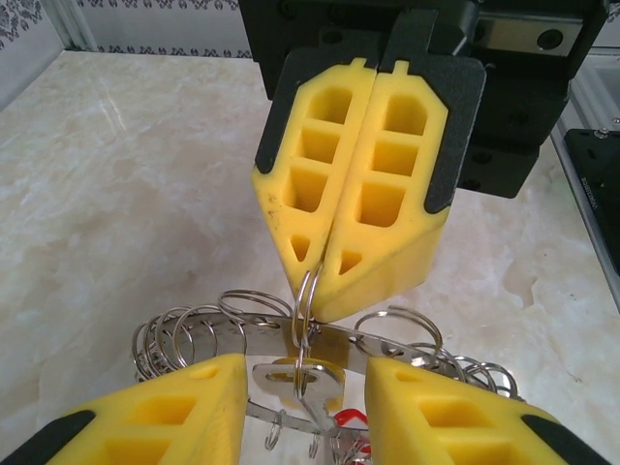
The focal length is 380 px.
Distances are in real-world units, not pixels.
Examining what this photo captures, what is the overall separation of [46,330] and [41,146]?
26.3 centimetres

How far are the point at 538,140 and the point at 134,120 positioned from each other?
0.482 meters

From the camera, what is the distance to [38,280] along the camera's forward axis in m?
0.343

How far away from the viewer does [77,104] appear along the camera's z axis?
516mm

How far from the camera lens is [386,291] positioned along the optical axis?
0.332ft

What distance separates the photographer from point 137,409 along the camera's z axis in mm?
67

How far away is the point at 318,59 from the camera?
4.02 inches

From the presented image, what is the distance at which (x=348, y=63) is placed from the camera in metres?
0.100

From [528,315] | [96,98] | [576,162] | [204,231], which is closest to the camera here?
[528,315]

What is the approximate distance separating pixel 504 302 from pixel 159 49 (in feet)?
2.201

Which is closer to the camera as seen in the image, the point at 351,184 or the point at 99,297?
the point at 351,184

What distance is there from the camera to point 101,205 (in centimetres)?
39.7

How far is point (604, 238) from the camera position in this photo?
0.347 meters

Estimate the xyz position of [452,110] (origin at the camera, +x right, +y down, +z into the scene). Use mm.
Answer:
(35, -30, 90)

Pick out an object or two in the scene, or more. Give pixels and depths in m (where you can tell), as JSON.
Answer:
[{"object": "silver key", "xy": [302, 380], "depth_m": 0.108}, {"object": "keyring", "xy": [387, 347]}]

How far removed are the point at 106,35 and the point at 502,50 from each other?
2.453ft

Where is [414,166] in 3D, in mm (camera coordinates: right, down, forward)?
(27, -17, 94)

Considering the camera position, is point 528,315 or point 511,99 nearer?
point 511,99
